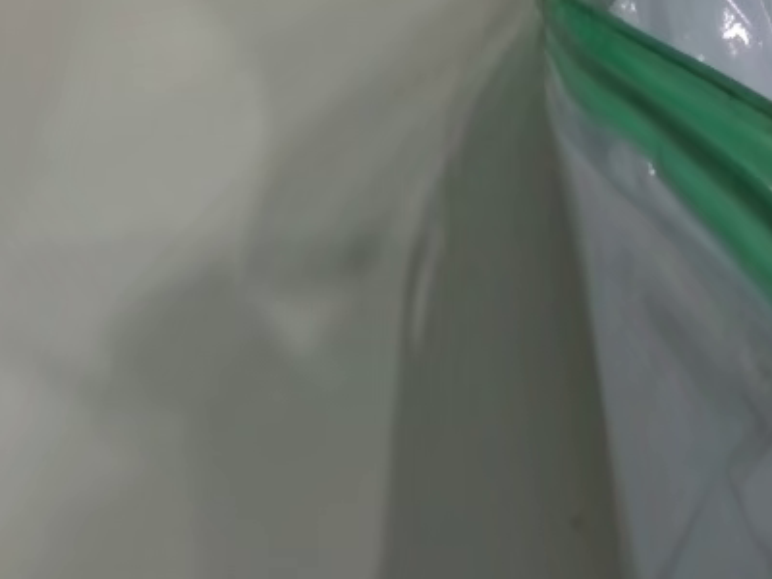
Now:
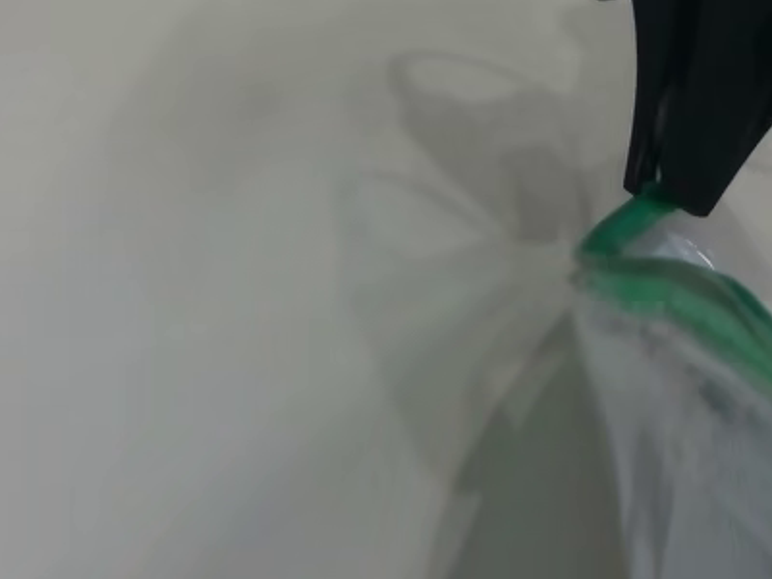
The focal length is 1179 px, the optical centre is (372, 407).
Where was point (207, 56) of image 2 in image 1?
out of view
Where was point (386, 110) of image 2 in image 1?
out of view
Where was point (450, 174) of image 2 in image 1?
out of view
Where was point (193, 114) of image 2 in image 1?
out of view
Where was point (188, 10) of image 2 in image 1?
out of view
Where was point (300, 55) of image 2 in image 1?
out of view
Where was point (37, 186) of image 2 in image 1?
out of view
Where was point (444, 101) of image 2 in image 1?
out of view
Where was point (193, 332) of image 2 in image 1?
out of view
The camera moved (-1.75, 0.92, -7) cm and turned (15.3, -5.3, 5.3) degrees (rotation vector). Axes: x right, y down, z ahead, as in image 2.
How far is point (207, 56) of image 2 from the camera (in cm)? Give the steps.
Same point in image 1: out of view, so can't triangulate
Depth by eye ~ 46.2 cm
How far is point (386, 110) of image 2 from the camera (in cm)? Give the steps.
Same point in image 1: out of view, so can't triangulate
Depth by eye ~ 45.3 cm
